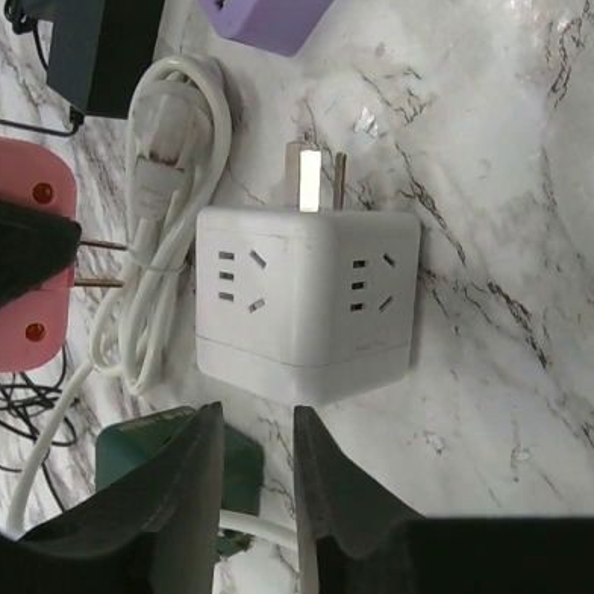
<question>Trimming the picture strip by strip from its bottom, does the white cube-shaped socket adapter survive longer than the purple power strip?</question>
<answer>no</answer>
<question>If a horizontal line sweeps up the photo from its bottom edge, which would it touch first, the white cube-shaped socket adapter or the purple power strip?</question>
<answer>the white cube-shaped socket adapter</answer>
